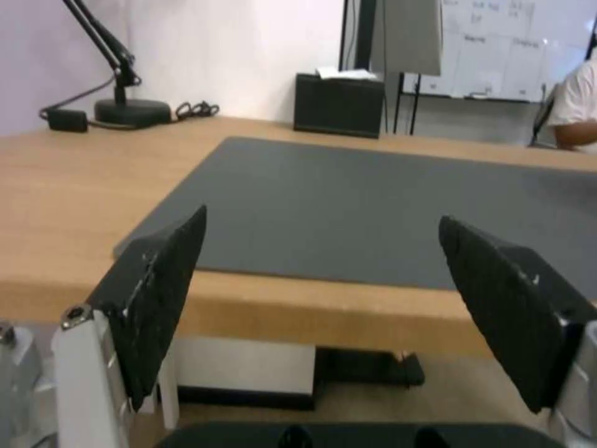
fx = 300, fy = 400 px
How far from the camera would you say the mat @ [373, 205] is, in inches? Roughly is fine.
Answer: 13 in.
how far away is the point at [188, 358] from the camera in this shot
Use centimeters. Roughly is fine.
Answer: 100 cm.
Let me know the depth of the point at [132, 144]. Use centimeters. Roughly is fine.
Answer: 45 cm.
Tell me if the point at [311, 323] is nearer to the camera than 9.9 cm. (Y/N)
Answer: N.
